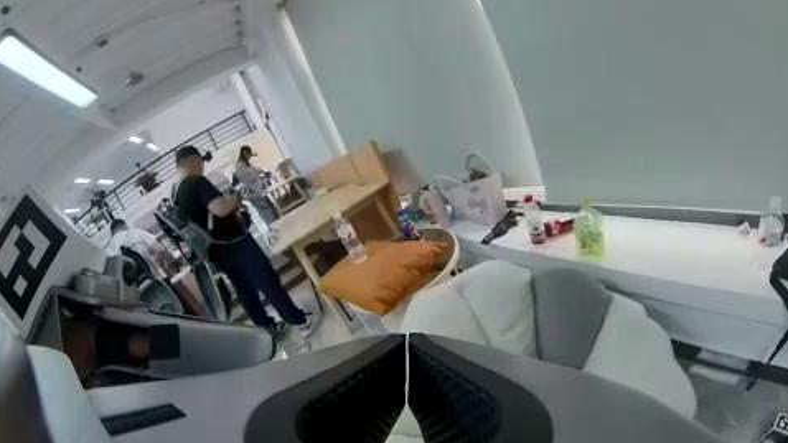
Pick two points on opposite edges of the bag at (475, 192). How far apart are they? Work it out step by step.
Physical size ≈ 28.5 cm
Edge pixels: (454, 208), (499, 176)
Apparent size = sqrt((499 - 454)^2 + (208 - 176)^2) = 55 px
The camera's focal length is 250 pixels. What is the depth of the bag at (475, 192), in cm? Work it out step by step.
Depth = focal length * physical size / apparent size = 250 * 28.5 / 55 = 129.5 cm
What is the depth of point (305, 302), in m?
2.073
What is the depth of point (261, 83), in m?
2.831
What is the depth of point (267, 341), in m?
0.123
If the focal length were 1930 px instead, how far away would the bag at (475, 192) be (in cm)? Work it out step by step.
Depth = focal length * physical size / apparent size = 1930 * 28.5 / 55 = 1000.1 cm
